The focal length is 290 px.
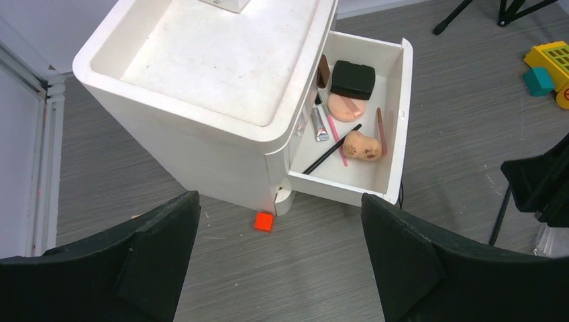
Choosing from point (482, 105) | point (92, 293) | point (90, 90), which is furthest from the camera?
point (482, 105)

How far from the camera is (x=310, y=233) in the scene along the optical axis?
458 mm

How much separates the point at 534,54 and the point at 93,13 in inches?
33.37

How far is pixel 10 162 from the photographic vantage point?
0.505 metres

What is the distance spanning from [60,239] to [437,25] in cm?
82.2

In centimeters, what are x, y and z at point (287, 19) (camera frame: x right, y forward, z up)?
(0.3, 32.0, 15.9)

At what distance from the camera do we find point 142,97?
0.248 m

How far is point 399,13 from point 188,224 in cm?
70.9

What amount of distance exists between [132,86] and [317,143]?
0.255 metres

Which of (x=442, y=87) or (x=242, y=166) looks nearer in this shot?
(x=242, y=166)

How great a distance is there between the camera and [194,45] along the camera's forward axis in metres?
0.309

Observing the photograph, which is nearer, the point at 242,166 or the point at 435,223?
the point at 242,166

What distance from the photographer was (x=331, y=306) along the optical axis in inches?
16.33

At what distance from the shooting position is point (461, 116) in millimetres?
541

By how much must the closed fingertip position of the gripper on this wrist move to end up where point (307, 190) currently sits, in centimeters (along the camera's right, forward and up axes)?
(3.2, 22.1, -1.8)

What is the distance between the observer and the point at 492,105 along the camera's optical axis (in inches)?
21.63

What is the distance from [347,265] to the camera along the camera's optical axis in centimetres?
43.7

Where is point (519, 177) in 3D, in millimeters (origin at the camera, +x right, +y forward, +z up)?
(261, 320, -17)

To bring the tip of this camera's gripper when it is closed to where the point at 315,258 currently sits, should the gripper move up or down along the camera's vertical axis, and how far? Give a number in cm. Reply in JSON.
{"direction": "down", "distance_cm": 12.9}

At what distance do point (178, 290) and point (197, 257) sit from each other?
352mm

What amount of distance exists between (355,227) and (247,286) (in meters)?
0.188

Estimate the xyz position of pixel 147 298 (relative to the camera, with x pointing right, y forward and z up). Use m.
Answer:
(-0.044, 0.093, -0.044)

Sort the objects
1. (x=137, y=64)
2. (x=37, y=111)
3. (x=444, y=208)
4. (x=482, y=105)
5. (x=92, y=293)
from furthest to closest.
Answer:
(x=37, y=111) → (x=482, y=105) → (x=444, y=208) → (x=137, y=64) → (x=92, y=293)

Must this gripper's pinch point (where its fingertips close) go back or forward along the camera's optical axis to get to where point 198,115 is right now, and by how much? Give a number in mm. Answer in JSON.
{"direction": "forward", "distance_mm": 95}

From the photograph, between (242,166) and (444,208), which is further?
(444,208)

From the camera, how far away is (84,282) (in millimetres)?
63

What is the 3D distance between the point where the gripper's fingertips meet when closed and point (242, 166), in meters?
0.160
